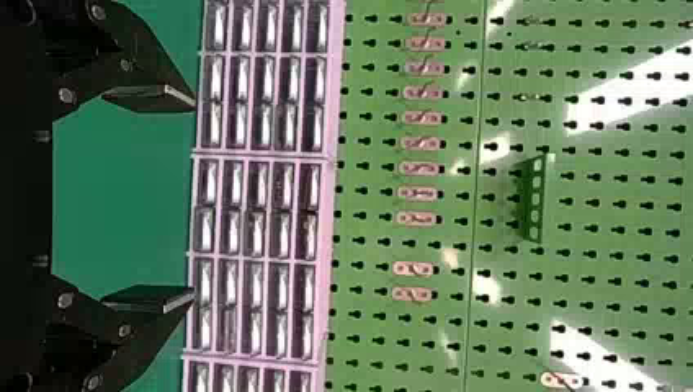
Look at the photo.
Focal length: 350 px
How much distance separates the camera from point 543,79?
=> 68.1 centimeters.
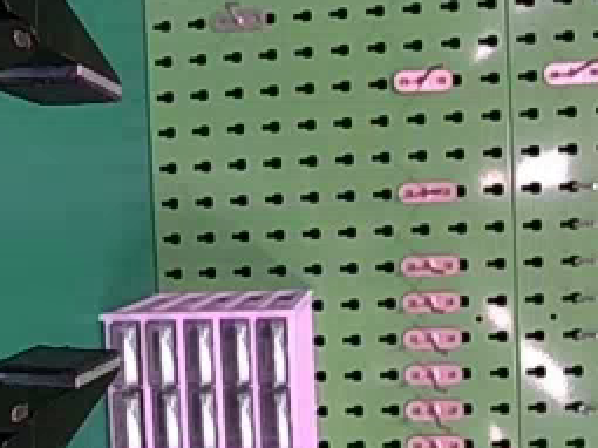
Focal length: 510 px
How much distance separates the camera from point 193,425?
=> 57.6 centimeters.
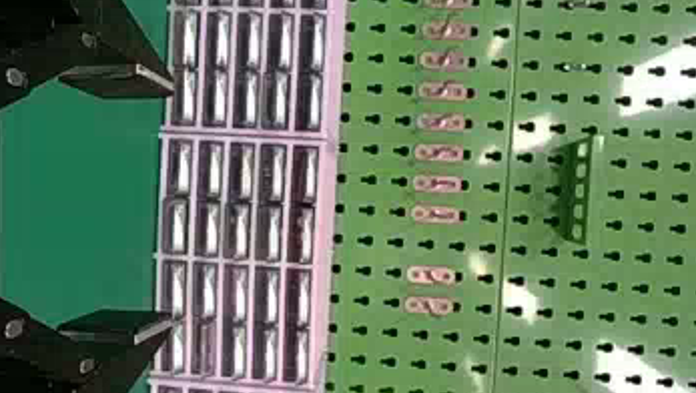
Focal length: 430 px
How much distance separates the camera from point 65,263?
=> 45.6 centimeters.
